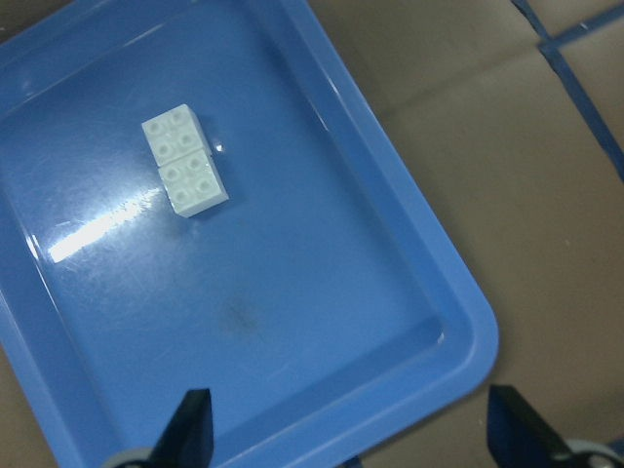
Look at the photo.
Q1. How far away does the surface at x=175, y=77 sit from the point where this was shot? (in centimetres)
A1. 32 centimetres

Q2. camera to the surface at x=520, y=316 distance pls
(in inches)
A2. 11 inches

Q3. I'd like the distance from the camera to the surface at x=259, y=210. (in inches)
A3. 12 inches

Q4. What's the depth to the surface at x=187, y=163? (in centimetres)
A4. 29 centimetres

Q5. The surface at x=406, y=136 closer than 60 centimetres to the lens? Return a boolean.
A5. True

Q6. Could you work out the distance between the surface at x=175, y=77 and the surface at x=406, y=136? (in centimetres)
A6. 16 centimetres

